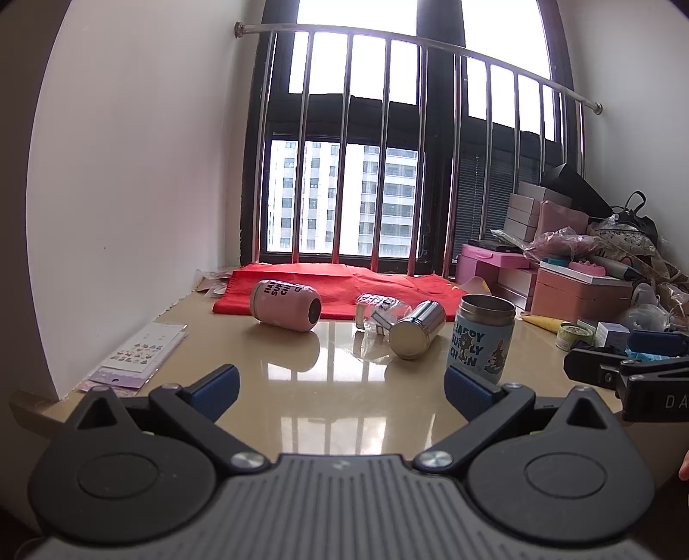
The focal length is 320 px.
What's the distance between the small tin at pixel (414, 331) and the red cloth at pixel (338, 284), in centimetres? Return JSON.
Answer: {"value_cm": 34.3}
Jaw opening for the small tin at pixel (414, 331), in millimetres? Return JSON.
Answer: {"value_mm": 56}
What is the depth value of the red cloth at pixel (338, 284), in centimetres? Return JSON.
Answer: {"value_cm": 77.5}
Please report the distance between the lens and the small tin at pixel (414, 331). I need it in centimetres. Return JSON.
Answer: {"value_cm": 46.0}
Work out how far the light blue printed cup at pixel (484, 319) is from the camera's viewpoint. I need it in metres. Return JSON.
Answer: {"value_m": 0.354}
